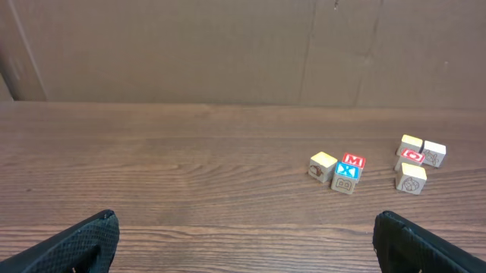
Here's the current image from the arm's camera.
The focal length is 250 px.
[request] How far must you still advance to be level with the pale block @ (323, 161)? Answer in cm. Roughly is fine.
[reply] approx. 24 cm
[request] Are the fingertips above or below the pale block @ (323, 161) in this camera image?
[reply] below
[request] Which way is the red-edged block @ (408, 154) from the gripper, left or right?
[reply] right
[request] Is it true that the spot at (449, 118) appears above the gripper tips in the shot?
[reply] yes
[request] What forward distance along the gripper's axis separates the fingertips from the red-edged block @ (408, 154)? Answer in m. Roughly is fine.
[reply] approx. 0.27 m
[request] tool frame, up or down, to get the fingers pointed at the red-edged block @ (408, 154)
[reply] down
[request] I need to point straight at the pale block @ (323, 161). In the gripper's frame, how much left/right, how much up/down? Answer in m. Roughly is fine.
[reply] right: 0.12 m, down: 0.12 m
